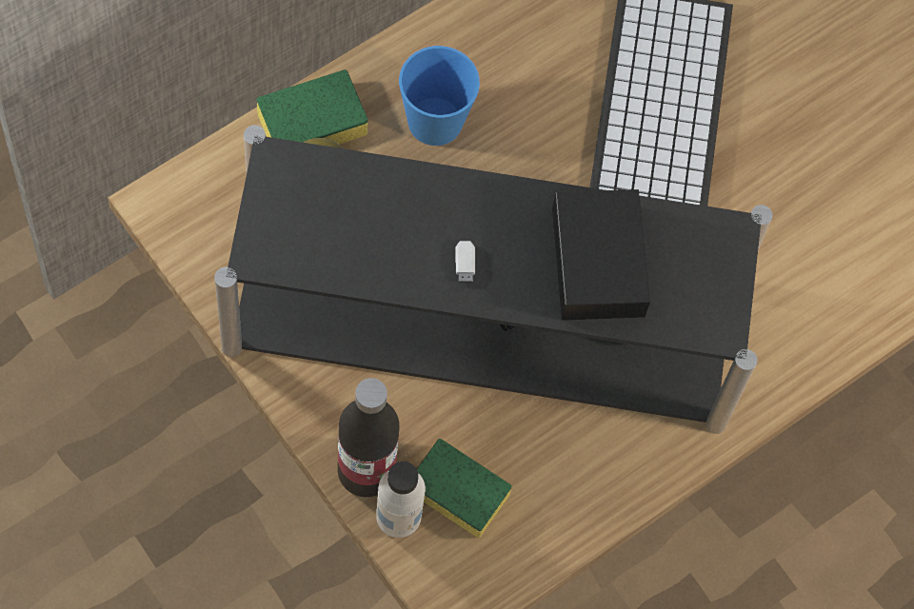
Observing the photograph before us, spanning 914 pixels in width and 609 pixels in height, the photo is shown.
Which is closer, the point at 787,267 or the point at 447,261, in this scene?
the point at 447,261

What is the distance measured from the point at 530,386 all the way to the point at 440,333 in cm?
11.2

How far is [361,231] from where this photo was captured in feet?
7.75

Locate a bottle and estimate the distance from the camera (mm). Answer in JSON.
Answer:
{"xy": [400, 500], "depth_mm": 2344}

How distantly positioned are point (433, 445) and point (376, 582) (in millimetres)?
771

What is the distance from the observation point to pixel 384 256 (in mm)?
2353

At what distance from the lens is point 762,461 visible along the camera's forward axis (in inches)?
129.11

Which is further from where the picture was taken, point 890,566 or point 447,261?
point 890,566

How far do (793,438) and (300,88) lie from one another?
1.04 m

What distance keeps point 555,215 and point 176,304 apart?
1.08 m

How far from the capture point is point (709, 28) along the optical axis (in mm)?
2672

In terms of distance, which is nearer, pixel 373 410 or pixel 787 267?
pixel 373 410

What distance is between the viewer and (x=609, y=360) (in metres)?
2.52

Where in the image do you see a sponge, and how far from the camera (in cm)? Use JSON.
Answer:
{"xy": [462, 487], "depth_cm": 243.6}

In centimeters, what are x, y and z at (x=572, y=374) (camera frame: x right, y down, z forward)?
(12.3, 7.4, 251.2)

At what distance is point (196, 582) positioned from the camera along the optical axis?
10.398 ft

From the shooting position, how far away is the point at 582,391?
8.220ft

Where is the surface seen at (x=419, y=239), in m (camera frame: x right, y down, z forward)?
(-0.037, -0.065, 2.363)

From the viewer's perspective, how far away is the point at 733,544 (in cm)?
323.1
